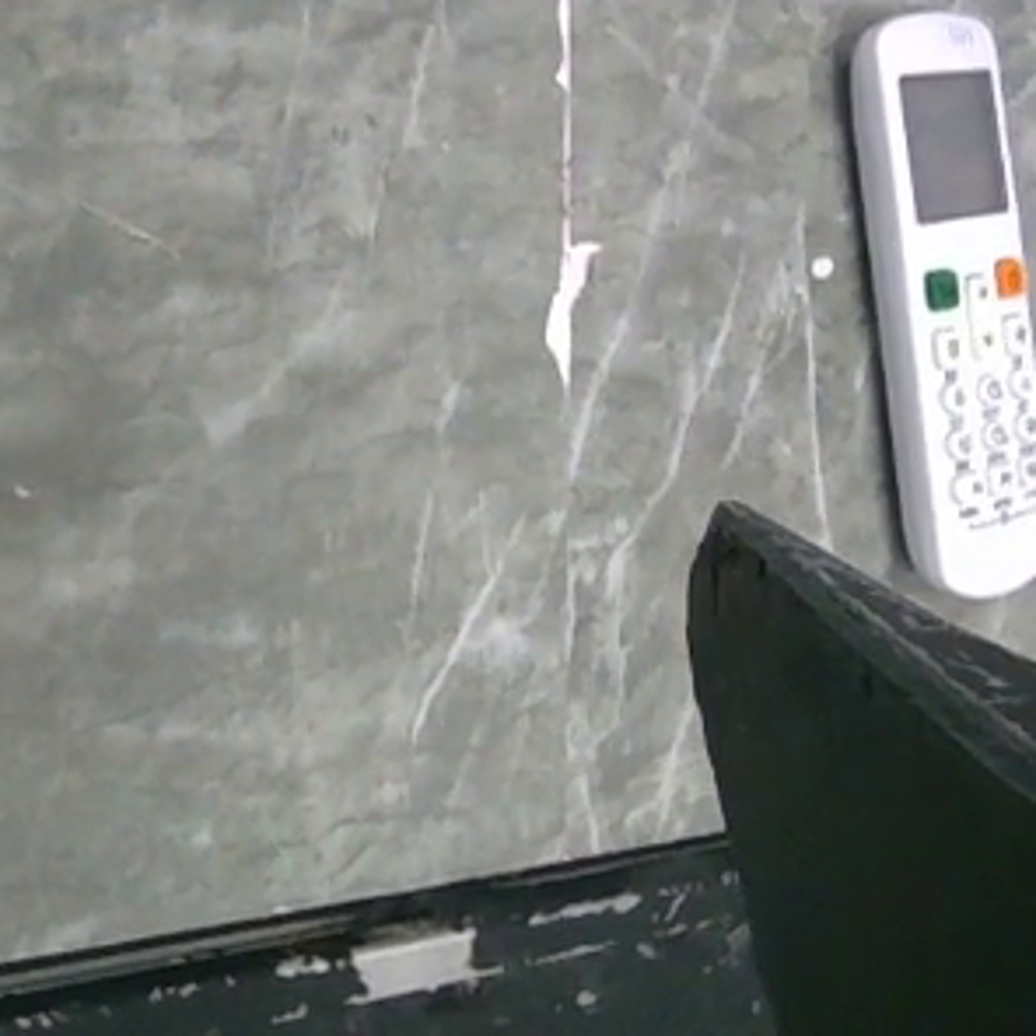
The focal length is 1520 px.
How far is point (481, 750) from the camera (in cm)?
31.4
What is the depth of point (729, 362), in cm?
35.7
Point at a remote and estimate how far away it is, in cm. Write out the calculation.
Location: (925, 71)
Endpoints: (916, 15), (989, 595)
Size in pixels = √((989 - 916)² + (595 - 15)²) = 585 px
Real size ≈ 14.4 cm
Depth = focal length × real size / size in pixels = 1520 × 14.4 / 585 = 37.4 cm
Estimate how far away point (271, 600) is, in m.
0.289
